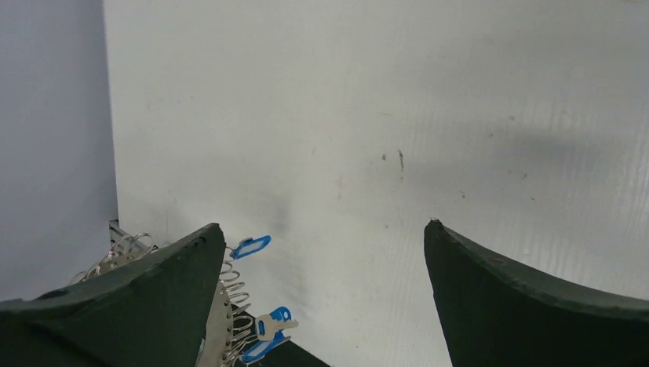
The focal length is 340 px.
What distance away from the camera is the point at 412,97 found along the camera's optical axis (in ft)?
0.85

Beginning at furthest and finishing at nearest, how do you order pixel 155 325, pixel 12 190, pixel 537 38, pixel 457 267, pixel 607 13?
pixel 12 190 → pixel 537 38 → pixel 607 13 → pixel 457 267 → pixel 155 325

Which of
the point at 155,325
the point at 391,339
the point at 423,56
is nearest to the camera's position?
the point at 155,325

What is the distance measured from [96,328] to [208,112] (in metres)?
0.40

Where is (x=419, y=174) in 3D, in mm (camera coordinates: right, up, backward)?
(75, 7, -267)

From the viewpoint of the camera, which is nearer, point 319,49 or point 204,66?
point 319,49

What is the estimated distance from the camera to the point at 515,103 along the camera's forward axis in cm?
21.7

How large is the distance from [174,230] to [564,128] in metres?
0.53

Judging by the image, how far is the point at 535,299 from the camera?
2.69 inches

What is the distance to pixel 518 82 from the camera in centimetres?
21.5

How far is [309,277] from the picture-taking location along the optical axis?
14.21 inches

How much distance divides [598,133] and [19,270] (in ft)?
2.86

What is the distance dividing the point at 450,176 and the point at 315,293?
193 mm

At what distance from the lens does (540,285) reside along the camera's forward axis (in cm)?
7.8

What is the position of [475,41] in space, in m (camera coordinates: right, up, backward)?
(0.101, 0.096, -0.227)

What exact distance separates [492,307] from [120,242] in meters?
0.78

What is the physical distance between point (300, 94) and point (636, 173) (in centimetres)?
25.8

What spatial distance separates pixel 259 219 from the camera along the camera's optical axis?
1.316 feet

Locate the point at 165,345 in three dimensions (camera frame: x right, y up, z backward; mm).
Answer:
(-44, -45, -93)

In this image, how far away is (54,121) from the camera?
0.63m

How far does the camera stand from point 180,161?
49.9 cm

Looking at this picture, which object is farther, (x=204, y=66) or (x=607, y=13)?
(x=204, y=66)
